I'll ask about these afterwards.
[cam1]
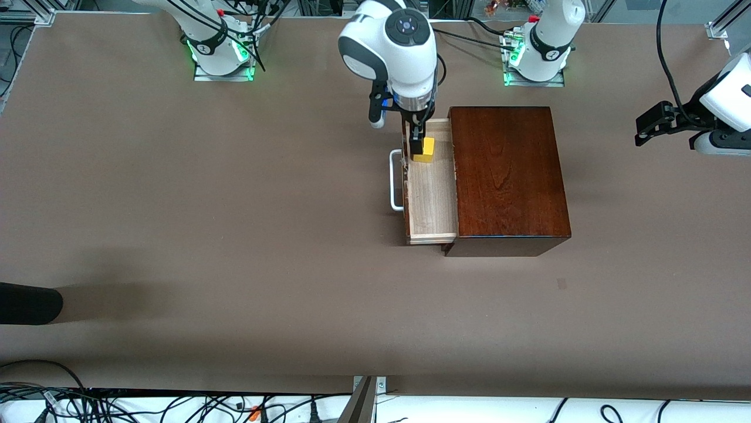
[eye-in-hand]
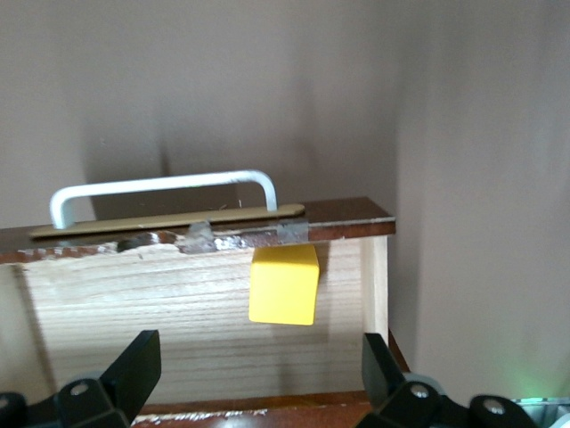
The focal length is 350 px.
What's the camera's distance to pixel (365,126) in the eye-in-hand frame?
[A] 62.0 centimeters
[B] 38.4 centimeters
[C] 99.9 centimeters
B
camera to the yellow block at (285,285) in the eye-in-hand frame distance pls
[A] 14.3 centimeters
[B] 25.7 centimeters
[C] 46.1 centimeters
B
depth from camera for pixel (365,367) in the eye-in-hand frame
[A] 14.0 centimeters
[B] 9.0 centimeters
A
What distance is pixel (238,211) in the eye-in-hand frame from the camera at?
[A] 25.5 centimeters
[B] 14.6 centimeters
A
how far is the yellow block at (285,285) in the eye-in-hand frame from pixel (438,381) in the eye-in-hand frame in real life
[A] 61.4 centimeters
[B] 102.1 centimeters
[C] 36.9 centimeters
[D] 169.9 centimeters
C
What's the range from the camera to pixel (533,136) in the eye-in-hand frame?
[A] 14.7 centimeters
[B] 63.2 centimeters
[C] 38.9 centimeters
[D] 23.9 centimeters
C
